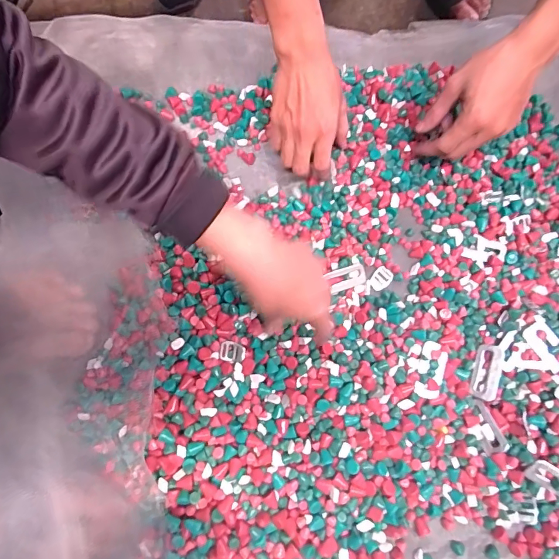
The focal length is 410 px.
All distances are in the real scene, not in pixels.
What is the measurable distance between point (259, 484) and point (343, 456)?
0.298 ft

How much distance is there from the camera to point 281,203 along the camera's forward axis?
1.678 ft

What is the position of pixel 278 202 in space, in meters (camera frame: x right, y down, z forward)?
(-0.002, -0.097, 0.513)

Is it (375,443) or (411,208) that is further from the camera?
(411,208)

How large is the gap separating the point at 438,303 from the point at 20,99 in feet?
1.409

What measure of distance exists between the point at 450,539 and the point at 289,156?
0.451 meters

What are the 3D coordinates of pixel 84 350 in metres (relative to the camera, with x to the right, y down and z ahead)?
(-0.218, 0.080, 0.457)

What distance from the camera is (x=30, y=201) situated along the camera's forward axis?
450 millimetres

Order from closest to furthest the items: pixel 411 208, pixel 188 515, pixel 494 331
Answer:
pixel 188 515, pixel 494 331, pixel 411 208

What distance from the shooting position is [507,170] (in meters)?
0.499

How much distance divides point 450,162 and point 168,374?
0.418m

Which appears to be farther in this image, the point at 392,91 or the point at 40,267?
the point at 392,91

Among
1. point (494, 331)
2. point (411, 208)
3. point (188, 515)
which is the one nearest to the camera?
point (188, 515)

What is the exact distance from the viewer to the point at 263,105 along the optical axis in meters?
0.523

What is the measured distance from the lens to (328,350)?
1.520ft

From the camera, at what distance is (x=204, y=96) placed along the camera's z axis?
0.522m

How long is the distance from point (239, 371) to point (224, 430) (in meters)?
0.064

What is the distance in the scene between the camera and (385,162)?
0.513 m

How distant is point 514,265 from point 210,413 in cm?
38.9

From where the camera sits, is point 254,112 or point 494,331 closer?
point 494,331

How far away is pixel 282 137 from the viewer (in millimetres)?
463

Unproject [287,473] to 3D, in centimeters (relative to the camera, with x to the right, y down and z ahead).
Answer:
(0.8, 20.6, 43.2)

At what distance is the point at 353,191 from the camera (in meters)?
0.512
